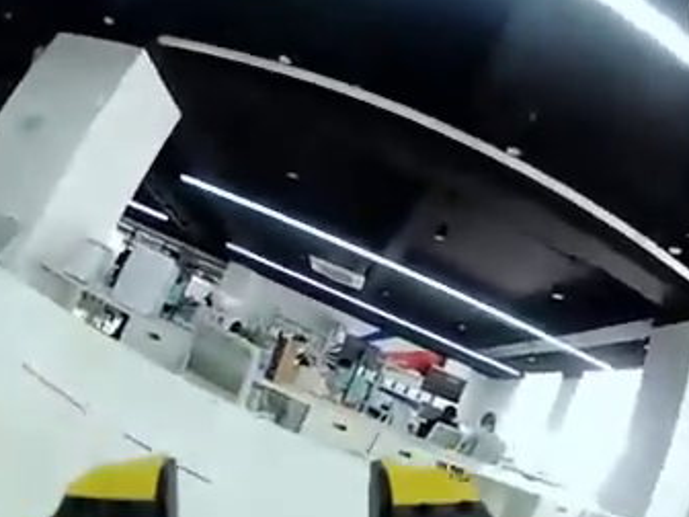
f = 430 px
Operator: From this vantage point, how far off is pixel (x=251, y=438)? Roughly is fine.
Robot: roughly 0.8 m
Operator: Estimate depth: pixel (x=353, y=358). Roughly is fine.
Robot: roughly 4.7 m
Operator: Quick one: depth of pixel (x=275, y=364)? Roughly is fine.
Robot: roughly 2.4 m
